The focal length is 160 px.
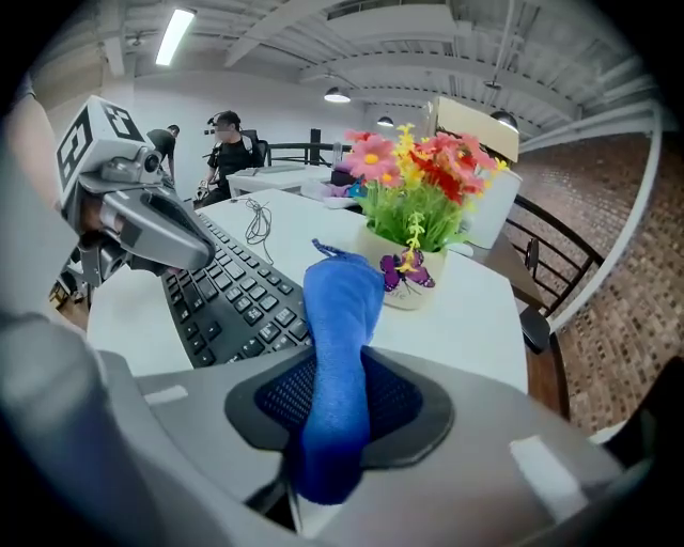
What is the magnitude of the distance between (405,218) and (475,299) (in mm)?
191

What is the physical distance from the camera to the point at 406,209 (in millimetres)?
130

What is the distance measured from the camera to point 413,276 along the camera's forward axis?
0.157 metres

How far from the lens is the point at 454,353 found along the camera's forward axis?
0.474 ft

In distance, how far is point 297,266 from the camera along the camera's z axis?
0.231m

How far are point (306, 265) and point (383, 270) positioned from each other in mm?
120

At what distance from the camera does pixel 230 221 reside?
32.6 cm

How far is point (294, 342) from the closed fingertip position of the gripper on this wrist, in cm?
3.6

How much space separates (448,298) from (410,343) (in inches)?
4.08

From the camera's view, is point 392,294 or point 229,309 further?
point 392,294

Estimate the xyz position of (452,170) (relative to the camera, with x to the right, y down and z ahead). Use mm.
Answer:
(80, -72, 94)

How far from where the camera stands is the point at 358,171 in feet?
0.301

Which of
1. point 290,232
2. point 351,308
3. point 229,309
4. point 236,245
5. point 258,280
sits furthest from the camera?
point 290,232

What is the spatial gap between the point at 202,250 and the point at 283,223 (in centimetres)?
24.4

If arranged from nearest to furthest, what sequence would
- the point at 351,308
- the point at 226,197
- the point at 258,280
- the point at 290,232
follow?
1. the point at 351,308
2. the point at 258,280
3. the point at 290,232
4. the point at 226,197

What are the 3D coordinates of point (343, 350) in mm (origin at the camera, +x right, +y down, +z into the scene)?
(0, 49, 89)

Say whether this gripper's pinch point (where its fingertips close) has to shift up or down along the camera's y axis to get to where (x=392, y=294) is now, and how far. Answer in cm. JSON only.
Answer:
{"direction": "up", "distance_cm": 2.4}

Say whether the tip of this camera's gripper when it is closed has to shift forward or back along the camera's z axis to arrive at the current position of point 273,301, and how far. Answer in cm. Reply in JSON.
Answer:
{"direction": "forward", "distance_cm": 4.0}

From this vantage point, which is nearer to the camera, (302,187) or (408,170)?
(408,170)

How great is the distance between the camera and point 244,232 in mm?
294

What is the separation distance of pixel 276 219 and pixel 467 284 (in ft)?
1.336

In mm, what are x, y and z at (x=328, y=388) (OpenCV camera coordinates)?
(-8, 65, 76)

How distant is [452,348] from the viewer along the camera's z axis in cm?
14.9

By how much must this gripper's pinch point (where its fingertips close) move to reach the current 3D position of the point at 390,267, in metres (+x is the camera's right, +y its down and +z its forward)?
(0.055, -0.054, 0.054)

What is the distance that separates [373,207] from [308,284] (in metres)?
0.122

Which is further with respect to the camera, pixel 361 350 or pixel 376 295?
pixel 376 295

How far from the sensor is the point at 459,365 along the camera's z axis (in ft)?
0.435
